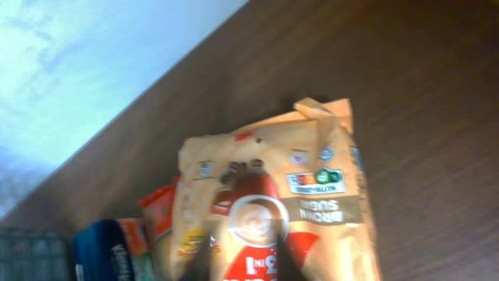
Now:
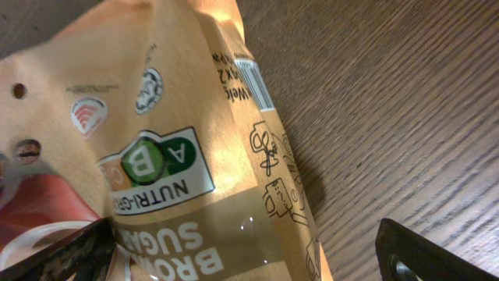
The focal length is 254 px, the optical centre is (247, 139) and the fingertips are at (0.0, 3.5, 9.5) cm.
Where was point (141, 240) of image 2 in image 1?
[310, 204]
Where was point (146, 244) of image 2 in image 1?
[312, 206]
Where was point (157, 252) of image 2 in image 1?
[316, 209]
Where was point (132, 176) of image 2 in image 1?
[318, 180]
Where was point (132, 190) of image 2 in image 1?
[315, 185]
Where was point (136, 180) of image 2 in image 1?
[319, 182]
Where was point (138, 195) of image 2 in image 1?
[316, 187]
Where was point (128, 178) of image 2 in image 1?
[316, 180]
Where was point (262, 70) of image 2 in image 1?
[361, 154]
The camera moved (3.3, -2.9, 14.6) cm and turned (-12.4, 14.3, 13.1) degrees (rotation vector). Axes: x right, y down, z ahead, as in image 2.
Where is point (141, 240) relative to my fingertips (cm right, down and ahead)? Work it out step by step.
Same point in image 1: (310, 204)
Lens distortion: small
With the camera's turn undone = (310, 204) rotated by (12.4, -14.3, -13.1) degrees = (251, 139)
Parallax in x = 251 - 141 = 110 px
Pixels from centre = 251 - 247 = 4 px
Depth = (focal length * move right - pixels from centre * move ahead) / parallax = (254 * 3.3 - 4 * 14.6) / 110 = (838.2 - 58.4) / 110 = 779.8 / 110 = 7.1 cm
Right of the camera = (x - centre x) * depth / focal length = (141 - 247) * 7.1 / 254 = -3.0 cm
Down from the camera = (y - centre y) * depth / focal length = (240 - 139) * 7.1 / 254 = 2.8 cm
Offset = (right, down, depth) - fingertips = (-3.0, 2.8, 7.1) - (0.0, 3.5, 9.5) = (-3.0, -0.7, -2.4) cm
Between the fingers? maybe
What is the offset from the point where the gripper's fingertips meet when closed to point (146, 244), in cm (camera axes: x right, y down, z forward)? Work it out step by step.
Same point in image 1: (312, 206)
Lens distortion: small
With the camera's turn undone = (312, 206) rotated by (12.4, -14.3, -13.1) degrees = (253, 140)
Parallax in x = 253 - 146 = 107 px
Pixels from centre = 253 - 247 = 6 px
Depth = (focal length * move right - pixels from centre * move ahead) / parallax = (254 * 3.3 - 6 * 14.6) / 107 = (838.2 - 87.6) / 107 = 750.6 / 107 = 7.0 cm
Right of the camera = (x - centre x) * depth / focal length = (146 - 247) * 7.0 / 254 = -2.8 cm
Down from the camera = (y - centre y) * depth / focal length = (244 - 139) * 7.0 / 254 = 2.9 cm
Offset = (right, down, depth) - fingertips = (-2.8, 2.9, 7.0) - (0.0, 3.5, 9.5) = (-2.8, -0.6, -2.5) cm
Between the fingers? maybe
